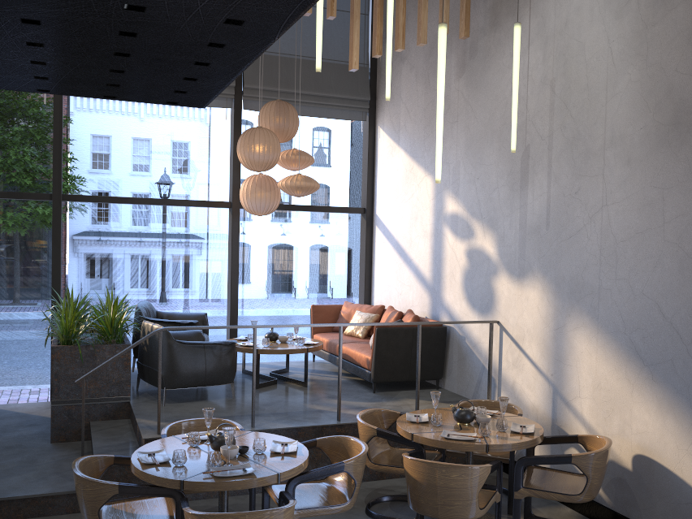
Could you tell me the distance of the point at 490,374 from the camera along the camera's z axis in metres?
6.81

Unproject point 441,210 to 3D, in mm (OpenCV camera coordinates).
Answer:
(1053, -537, 7928)

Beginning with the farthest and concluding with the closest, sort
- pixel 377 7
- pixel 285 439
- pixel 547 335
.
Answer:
pixel 377 7, pixel 547 335, pixel 285 439

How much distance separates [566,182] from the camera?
19.4ft

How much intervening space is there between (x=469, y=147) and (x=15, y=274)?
1835 cm

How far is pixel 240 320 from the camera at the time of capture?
67.0ft

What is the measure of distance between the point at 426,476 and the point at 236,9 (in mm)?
4179

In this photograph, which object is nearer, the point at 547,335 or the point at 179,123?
the point at 547,335

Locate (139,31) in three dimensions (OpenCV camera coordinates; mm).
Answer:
(-203, -224, 715)

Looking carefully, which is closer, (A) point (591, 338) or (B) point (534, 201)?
(A) point (591, 338)

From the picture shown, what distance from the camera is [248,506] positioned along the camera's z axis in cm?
568

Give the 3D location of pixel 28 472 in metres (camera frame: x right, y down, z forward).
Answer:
(-2.56, 1.72, 5.86)

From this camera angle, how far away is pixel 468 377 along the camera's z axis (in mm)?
7332

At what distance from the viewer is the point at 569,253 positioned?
5857 millimetres

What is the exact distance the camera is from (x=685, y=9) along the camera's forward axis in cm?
478

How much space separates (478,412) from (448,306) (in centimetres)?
227

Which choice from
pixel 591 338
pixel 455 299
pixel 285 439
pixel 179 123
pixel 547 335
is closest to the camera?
pixel 285 439

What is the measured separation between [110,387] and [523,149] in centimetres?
444

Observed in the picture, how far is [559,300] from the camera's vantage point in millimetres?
5973

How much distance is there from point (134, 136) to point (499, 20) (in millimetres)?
20249

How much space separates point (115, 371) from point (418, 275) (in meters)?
3.52

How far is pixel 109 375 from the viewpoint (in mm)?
6845

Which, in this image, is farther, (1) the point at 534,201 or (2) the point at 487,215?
(2) the point at 487,215
